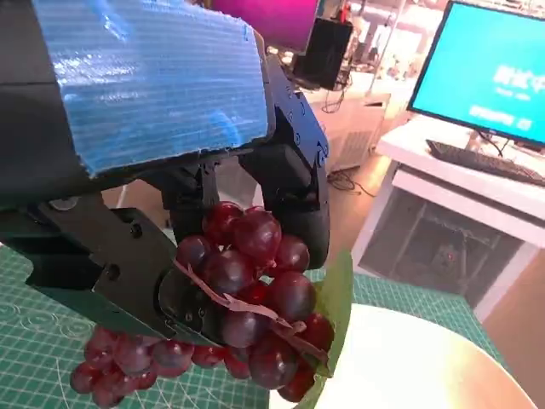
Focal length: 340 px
nearest pick (the point at <160, 386>, the point at <505, 50>): The point at <160, 386>.
Euclidean distance the point at <386, 333> to the point at <531, 192>: 40.1 inches.
greater camera distance (the point at <531, 192>, the point at <356, 330>): The point at <531, 192>.
distance from camera to the point at <26, 337>: 10.9 inches.
the point at <450, 394> camera range: 13.0 inches.
viewer distance to the point at <386, 333>: 13.6 inches.
distance between the point at <356, 330> and the point at <505, 50>: 45.0 inches.
